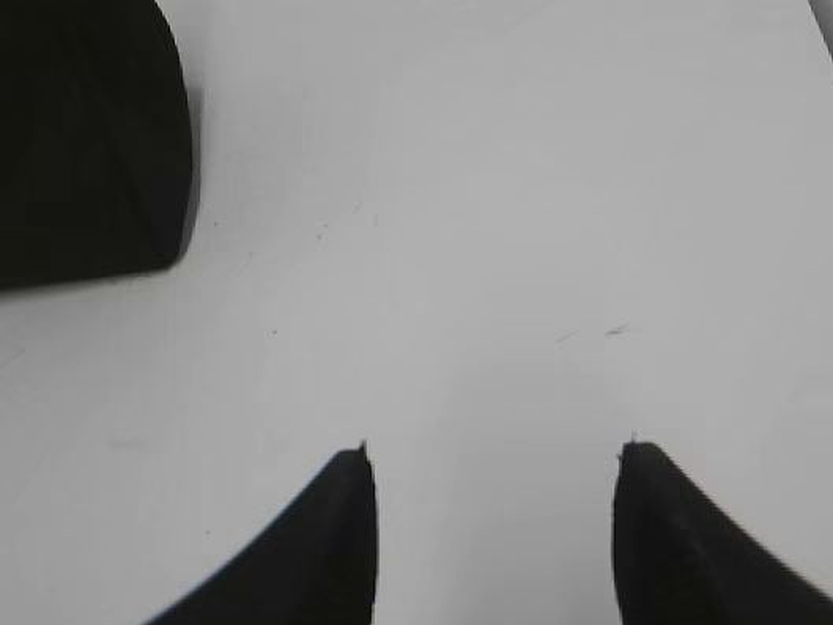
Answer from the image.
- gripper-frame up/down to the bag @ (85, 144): 13 mm up.
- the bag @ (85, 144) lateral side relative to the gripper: Left.
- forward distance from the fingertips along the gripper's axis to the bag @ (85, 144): 257 mm.
